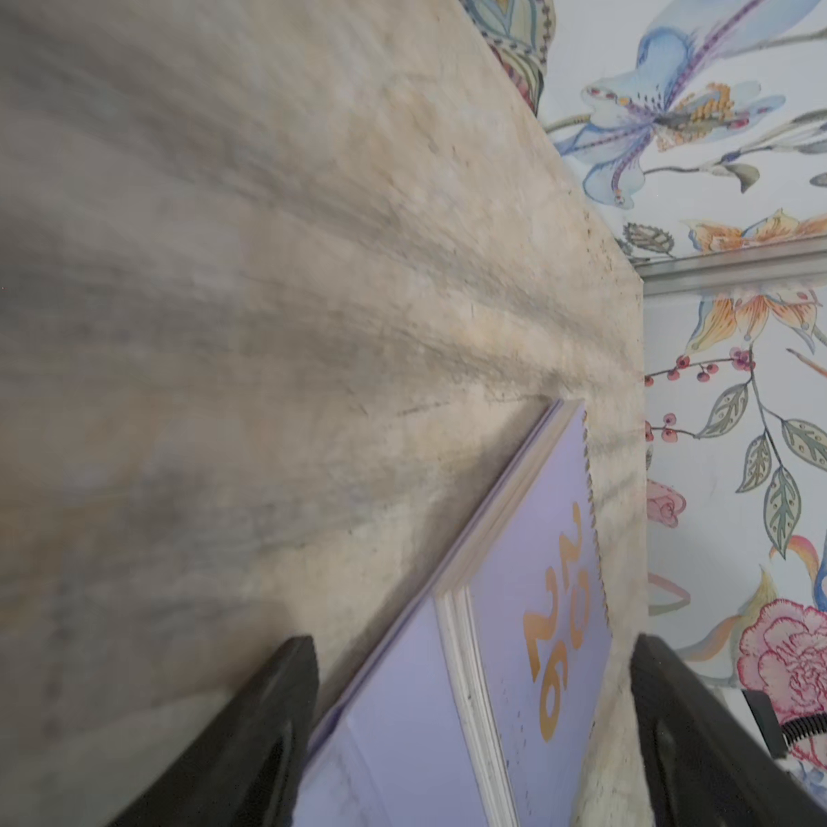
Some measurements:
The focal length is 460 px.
**Question:** how should u move the fingers to reach the lilac cover at (544, 765) (side, height, depth)
(in cm) Use signs: + is right and down and forward.
**Answer:** 2.6, 11.1, 3.9

